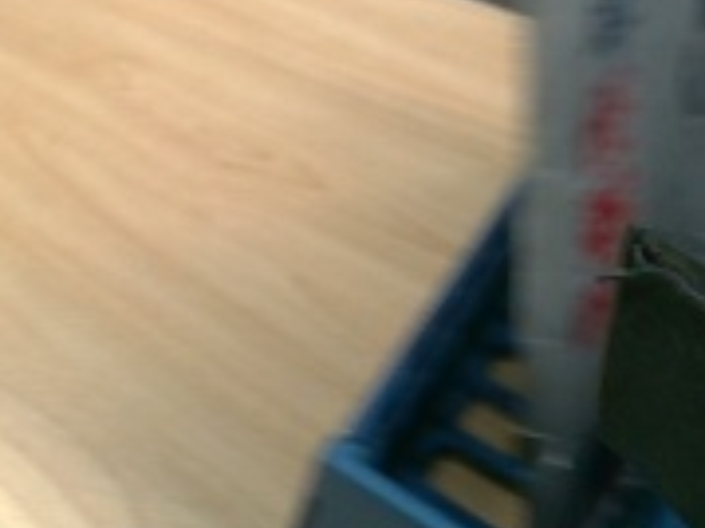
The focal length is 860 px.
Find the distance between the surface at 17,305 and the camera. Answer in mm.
I'd estimate 274 mm.
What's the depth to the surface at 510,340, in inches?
Around 11.8 in.
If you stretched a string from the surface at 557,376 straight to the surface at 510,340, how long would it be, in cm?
Roughly 12.4 cm.
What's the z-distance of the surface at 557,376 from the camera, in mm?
Around 177 mm.
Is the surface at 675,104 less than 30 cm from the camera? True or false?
True
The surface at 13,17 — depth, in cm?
Looks like 38.7 cm.
